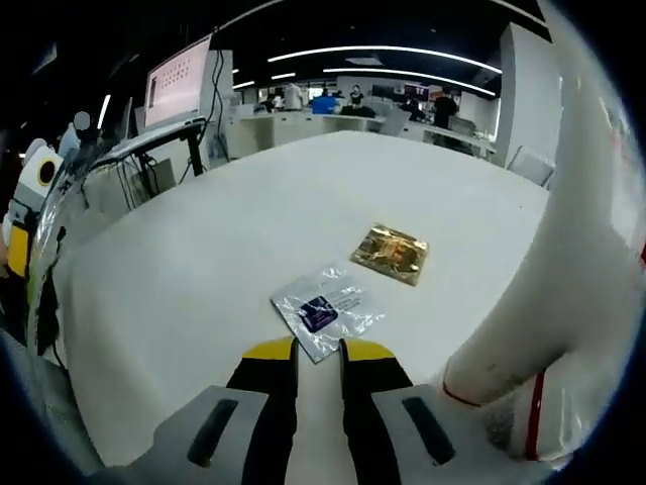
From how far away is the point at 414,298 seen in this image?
15.0 centimetres

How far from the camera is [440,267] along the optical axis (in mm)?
177

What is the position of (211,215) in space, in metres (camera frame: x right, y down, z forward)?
(-0.144, -0.037, 0.258)

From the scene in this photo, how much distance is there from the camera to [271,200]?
28.9 cm

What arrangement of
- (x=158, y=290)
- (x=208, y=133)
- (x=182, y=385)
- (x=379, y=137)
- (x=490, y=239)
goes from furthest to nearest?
(x=208, y=133) → (x=379, y=137) → (x=490, y=239) → (x=158, y=290) → (x=182, y=385)

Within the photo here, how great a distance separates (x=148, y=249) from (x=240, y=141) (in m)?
3.302

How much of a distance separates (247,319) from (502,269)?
9.92 inches

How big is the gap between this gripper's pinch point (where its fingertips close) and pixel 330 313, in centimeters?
1.5

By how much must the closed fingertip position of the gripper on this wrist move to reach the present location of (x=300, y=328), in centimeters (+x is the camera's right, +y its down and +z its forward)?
(-2.4, 0.0, 0.3)

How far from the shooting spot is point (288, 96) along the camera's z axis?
345.1 cm

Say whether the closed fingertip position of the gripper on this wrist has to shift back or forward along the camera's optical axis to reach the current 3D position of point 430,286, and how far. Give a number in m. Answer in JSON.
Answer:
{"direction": "forward", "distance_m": 0.032}

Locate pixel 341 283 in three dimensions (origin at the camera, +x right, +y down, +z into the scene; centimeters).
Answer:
(1.7, 3.1, 16.5)

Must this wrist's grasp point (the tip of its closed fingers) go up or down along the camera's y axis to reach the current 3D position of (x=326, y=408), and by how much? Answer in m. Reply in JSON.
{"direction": "down", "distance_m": 0.031}

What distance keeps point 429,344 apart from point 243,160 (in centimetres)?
55.0

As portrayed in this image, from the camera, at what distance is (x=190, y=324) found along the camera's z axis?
0.128 meters

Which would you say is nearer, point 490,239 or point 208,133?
point 490,239

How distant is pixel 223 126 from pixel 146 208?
341.8cm

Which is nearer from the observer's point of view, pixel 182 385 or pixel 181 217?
pixel 182 385

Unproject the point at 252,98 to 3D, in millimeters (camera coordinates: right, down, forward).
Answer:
(-1611, -3493, 4115)

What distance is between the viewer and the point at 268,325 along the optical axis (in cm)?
13.3

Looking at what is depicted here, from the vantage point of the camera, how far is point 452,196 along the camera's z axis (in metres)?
0.320

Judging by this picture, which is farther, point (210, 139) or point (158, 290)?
point (210, 139)

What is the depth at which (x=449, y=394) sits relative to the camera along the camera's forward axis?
6.3cm

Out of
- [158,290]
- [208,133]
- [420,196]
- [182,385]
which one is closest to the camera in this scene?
[182,385]

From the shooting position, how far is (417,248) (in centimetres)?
20.0

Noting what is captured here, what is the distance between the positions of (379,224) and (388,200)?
0.240ft

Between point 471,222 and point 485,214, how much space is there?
61 mm
